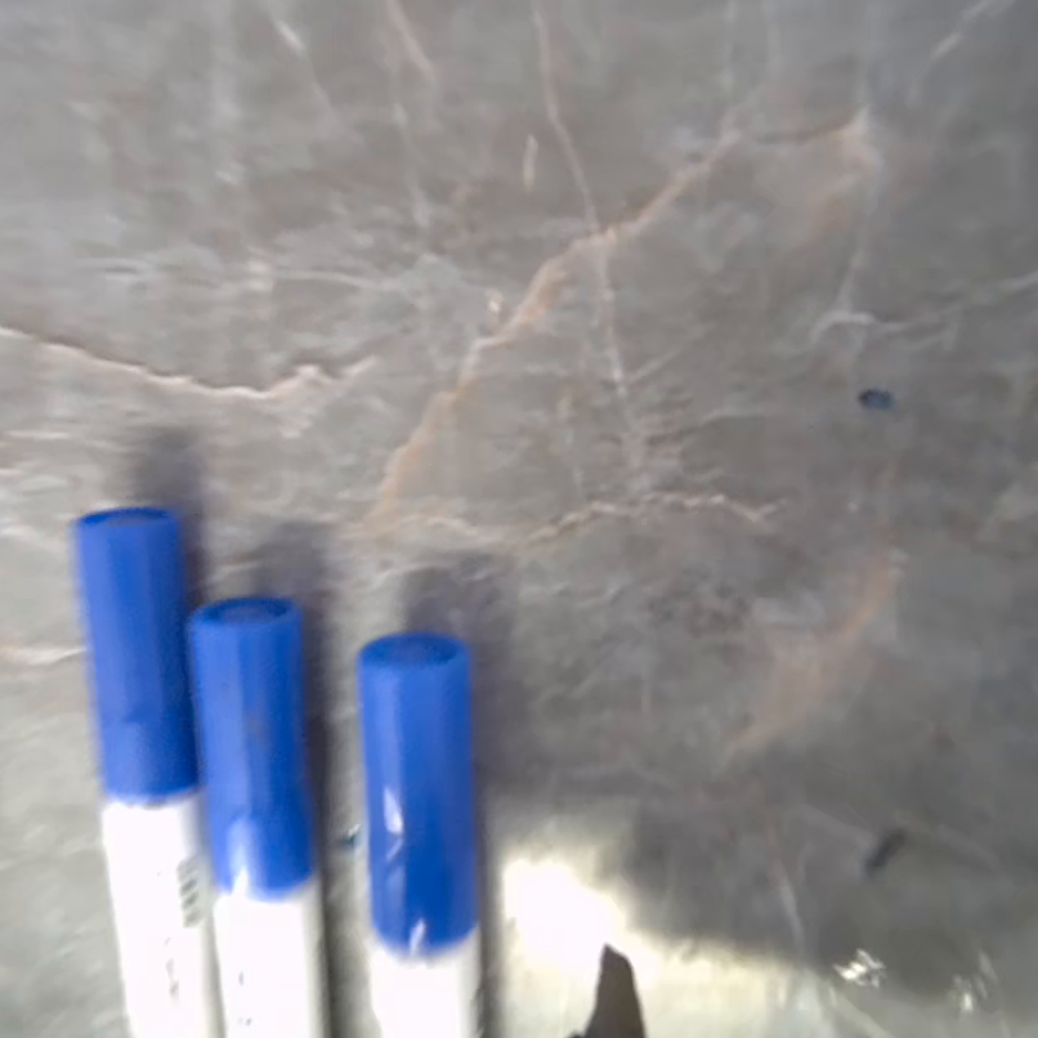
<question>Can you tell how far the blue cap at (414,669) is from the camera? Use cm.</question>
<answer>Its depth is about 9.5 cm.</answer>
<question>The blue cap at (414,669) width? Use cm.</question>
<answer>roughly 1.3 cm</answer>
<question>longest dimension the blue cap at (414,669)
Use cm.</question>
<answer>It measures roughly 3.6 cm.</answer>
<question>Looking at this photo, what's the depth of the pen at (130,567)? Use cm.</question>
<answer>Around 10.7 cm.</answer>
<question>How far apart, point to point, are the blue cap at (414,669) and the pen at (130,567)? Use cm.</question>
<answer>About 3.9 cm.</answer>
